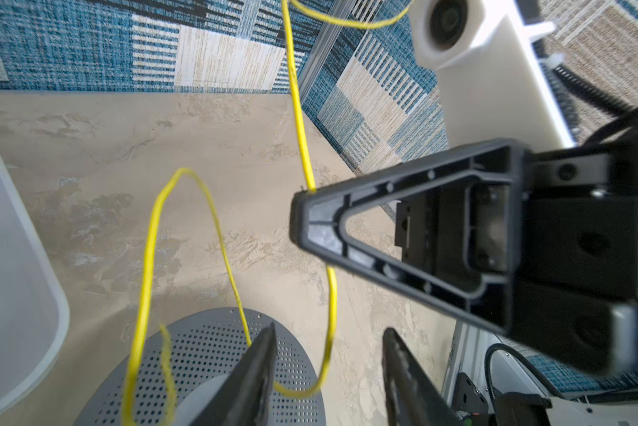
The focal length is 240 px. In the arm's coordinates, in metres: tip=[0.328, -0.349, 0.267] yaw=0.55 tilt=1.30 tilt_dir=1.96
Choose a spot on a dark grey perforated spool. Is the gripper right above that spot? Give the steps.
Dark grey perforated spool: pixel (208, 338)
Going straight down, the gripper lands at: (203, 418)
Gap right in the picture ≈ -0.025 m (as if seen from straight overhead; perspective puts the point's pixel right of the landing spot)
Gap up in the picture ≈ 0.047 m
Picture right, in the arm's axes = (cos(yaw), sin(yaw)) = (cos(0.55), sin(0.55)) = (0.853, 0.523)
Picture up, in the arm's axes = (-sin(yaw), cos(yaw)) = (-0.523, 0.853)
Move = gap right × picture right + gap up × picture up = -0.025 × (0.853, 0.523) + 0.047 × (-0.523, 0.853) = (-0.046, 0.027) m
Goal = tip + move = (0.328, -0.349) + (-0.046, 0.027) = (0.282, -0.322) m
Length of the move = √((-0.046)² + 0.027²) = 0.053 m
Lined up (within 0.02 m)? 0.053 ≥ 0.02, so no
